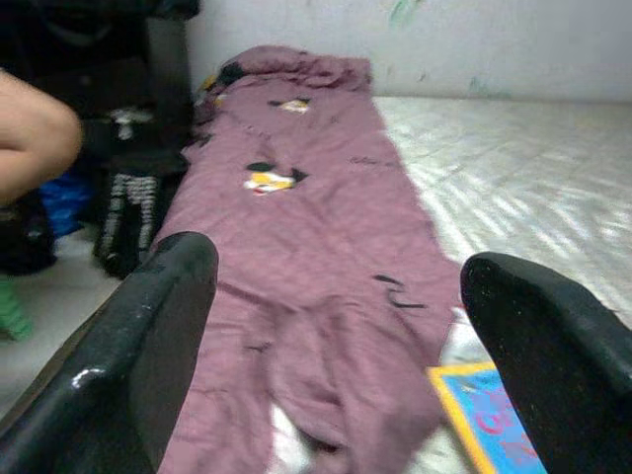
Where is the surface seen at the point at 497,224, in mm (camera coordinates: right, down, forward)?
(300, -20, 674)

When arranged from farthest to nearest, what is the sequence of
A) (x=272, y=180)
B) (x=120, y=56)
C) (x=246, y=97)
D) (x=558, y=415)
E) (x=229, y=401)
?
1. (x=246, y=97)
2. (x=120, y=56)
3. (x=272, y=180)
4. (x=229, y=401)
5. (x=558, y=415)

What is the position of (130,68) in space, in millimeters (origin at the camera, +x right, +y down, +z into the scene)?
(-451, -403, 957)

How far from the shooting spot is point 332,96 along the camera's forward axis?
47.64 inches

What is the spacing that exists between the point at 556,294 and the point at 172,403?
0.072m

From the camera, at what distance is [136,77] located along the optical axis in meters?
0.972

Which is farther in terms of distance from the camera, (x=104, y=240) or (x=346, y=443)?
(x=104, y=240)

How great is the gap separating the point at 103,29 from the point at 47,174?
37.4 centimetres

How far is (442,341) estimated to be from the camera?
1.337 ft

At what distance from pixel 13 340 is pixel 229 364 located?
82.0cm

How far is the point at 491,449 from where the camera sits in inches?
13.01

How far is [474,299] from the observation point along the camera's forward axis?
0.097 metres

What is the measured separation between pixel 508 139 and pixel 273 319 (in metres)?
0.938

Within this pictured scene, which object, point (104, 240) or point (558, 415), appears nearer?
point (558, 415)

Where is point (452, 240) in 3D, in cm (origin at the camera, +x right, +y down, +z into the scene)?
(20.9, 0.6, 62.6)

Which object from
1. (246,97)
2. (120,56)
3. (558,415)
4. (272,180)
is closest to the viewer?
(558,415)

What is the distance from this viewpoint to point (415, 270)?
521 millimetres

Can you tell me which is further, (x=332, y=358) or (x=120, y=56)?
(x=120, y=56)

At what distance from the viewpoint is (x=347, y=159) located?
32.46 inches

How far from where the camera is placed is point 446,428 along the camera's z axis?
0.360m

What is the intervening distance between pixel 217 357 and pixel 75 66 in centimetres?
88.2

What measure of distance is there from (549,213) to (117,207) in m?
0.978

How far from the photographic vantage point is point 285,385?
313 millimetres
